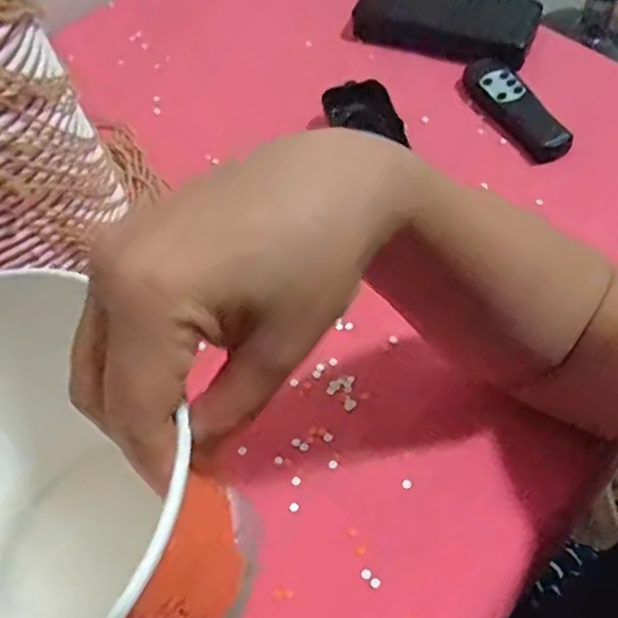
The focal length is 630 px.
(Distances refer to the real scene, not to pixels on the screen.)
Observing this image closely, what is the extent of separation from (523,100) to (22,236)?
0.380 meters

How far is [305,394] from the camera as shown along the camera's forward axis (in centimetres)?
38.8

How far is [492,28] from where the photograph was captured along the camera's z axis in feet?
1.760

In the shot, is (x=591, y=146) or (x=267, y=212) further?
(x=591, y=146)

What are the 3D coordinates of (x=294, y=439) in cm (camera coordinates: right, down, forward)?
(-0.8, 7.8, 37.2)

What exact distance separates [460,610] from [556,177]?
381mm

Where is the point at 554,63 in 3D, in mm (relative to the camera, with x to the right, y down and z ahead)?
(193, -192, 497)

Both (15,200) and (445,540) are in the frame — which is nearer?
(445,540)

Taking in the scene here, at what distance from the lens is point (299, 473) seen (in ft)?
1.185

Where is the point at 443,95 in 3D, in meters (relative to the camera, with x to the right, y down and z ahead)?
(0.116, -0.181, 0.549)

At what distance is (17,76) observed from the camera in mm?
351

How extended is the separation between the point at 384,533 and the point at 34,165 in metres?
0.284

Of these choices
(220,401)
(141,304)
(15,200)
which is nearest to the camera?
(141,304)

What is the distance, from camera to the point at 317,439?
0.371 metres

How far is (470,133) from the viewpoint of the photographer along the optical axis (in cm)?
53.1

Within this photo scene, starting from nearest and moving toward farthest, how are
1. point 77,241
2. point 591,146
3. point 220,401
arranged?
point 220,401, point 77,241, point 591,146

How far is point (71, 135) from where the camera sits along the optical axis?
1.320 ft

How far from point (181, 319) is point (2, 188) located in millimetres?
249

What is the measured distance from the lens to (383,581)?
322 mm

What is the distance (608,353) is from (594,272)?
0.043 m

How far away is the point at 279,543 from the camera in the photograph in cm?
33.6

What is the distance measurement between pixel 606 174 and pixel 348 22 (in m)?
0.269

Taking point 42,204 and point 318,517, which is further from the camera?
point 42,204
